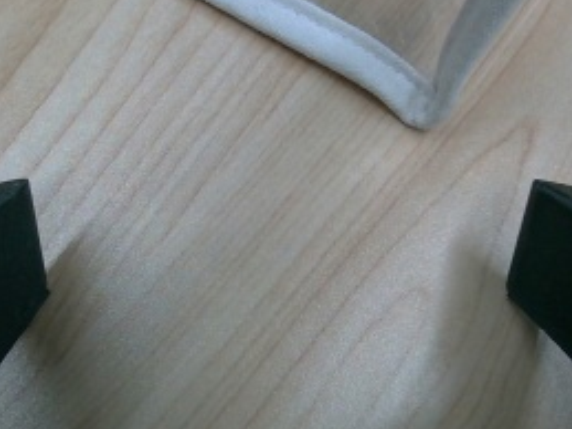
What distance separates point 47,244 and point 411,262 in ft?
0.245

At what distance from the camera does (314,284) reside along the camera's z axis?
0.097 m

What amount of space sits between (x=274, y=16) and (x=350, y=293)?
0.066 meters

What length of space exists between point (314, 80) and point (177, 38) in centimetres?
3.5

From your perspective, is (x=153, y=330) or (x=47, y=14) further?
(x=47, y=14)

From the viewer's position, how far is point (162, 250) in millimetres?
95

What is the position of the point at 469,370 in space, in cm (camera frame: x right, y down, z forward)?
(3.5, 3.0, 9.4)

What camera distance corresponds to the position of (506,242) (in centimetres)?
10.5

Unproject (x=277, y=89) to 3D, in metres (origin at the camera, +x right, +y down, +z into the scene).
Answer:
(-0.002, -0.029, 0.112)

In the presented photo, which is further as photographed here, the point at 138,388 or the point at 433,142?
the point at 433,142

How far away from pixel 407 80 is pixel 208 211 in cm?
5.3

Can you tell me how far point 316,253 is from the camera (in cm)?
9.9

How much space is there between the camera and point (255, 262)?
0.318 ft

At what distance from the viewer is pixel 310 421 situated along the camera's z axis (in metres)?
0.087

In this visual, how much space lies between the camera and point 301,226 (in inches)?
3.97

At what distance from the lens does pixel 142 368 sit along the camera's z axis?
8.7cm

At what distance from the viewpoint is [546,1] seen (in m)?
0.132

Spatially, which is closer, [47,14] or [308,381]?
[308,381]

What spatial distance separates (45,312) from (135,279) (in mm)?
18

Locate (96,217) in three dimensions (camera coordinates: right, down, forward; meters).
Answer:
(-0.039, 0.001, 0.096)

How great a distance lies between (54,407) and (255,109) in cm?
7.4
